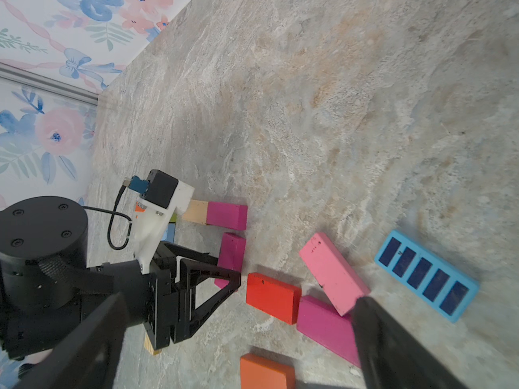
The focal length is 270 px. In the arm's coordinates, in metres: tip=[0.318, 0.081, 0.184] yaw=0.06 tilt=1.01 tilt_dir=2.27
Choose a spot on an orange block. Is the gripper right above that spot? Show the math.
Orange block: pixel (267, 379)
Where the gripper would land: (391, 274)
Error right in the picture ≈ -0.126 m
Error up in the picture ≈ -0.100 m
Picture right, in the arm's axes = (cos(yaw), sin(yaw)) = (cos(0.06), sin(0.06)) = (0.998, 0.060)
Picture up, in the arm's axes = (-sin(yaw), cos(yaw)) = (-0.060, 0.998)
Move = error right × picture right + error up × picture up = -0.126 × (0.998, 0.060) + (-0.100) × (-0.060, 0.998) = (-0.120, -0.107) m
Goal = tip + move = (0.318, 0.081) + (-0.120, -0.107) = (0.198, -0.026) m
Length of the move = √((-0.120)² + (-0.107)²) = 0.161 m
Lined up (within 0.02 m)? 0.161 ≥ 0.02, so no
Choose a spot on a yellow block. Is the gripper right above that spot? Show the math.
Yellow block: pixel (195, 214)
Where the gripper would land: (391, 274)
Error right in the picture ≈ -0.251 m
Error up in the picture ≈ 0.058 m
Picture right, in the arm's axes = (cos(yaw), sin(yaw)) = (cos(0.06), sin(0.06)) = (0.998, 0.060)
Picture up, in the arm's axes = (-sin(yaw), cos(yaw)) = (-0.060, 0.998)
Move = error right × picture right + error up × picture up = -0.251 × (0.998, 0.060) + 0.058 × (-0.060, 0.998) = (-0.254, 0.043) m
Goal = tip + move = (0.318, 0.081) + (-0.254, 0.043) = (0.064, 0.124) m
Length of the move = √((-0.254)² + 0.043²) = 0.258 m
Lined up (within 0.02 m)? 0.258 ≥ 0.02, so no
